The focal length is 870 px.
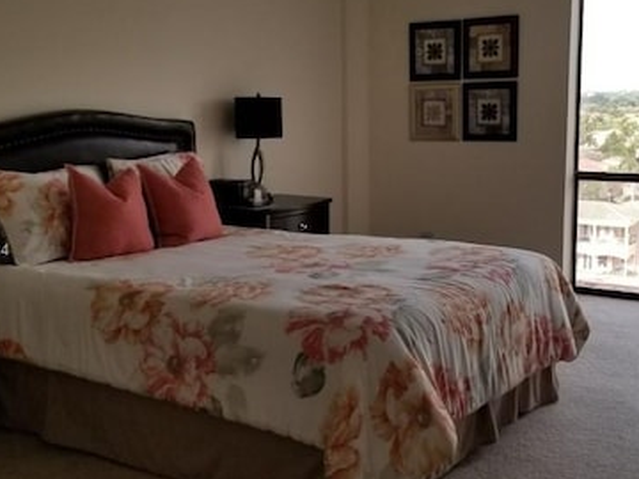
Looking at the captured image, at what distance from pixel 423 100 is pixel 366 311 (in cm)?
369

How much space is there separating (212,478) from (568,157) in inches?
146

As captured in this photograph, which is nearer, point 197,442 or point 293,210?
point 197,442

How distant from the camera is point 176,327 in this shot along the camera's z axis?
2960mm

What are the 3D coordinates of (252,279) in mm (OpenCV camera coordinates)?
(-247, 149, 3228)

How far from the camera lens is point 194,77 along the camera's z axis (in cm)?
506

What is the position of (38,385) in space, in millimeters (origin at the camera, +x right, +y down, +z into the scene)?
(-1115, 581, 3468)

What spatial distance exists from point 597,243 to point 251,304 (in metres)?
3.73

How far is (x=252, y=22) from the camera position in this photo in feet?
17.8

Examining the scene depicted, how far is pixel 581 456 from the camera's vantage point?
324 cm

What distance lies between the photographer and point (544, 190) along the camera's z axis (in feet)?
19.0

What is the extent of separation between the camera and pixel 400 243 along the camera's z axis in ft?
13.0

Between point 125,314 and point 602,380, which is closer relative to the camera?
point 125,314

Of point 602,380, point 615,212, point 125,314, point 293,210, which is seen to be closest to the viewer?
point 125,314

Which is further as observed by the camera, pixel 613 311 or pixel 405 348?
pixel 613 311

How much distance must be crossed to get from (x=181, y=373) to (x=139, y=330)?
0.23 metres

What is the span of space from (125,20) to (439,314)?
104 inches

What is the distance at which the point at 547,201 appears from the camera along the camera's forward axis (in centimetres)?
579

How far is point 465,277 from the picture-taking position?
327 centimetres

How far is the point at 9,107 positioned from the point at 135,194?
28.8 inches

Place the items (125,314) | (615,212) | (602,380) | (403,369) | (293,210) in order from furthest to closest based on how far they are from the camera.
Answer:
(615,212)
(293,210)
(602,380)
(125,314)
(403,369)

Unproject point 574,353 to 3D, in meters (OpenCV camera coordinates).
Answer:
(1.11, 0.50, 3.73)

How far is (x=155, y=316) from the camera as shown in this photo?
3012mm
